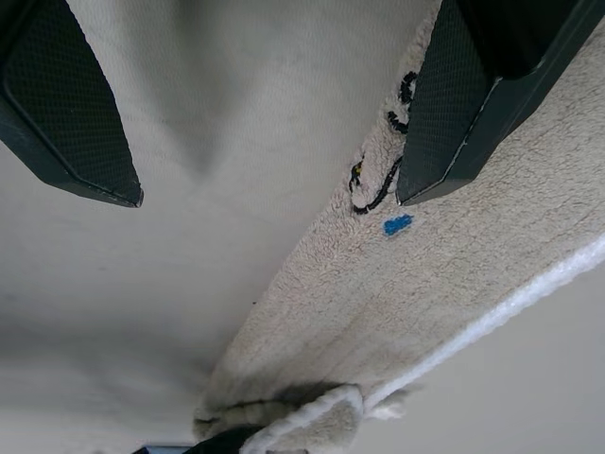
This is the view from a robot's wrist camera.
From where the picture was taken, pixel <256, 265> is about 154 millimetres away.
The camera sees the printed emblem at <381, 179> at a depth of 112 millimetres.
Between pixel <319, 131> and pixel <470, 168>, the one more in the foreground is pixel <470, 168>.
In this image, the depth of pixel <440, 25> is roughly 70 millimetres.
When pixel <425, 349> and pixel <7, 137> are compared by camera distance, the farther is pixel <425, 349>.
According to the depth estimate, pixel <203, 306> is 175 millimetres from the camera.
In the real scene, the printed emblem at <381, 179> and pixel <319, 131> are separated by 23 millimetres, point to point.
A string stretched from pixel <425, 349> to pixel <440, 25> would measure 155 millimetres.
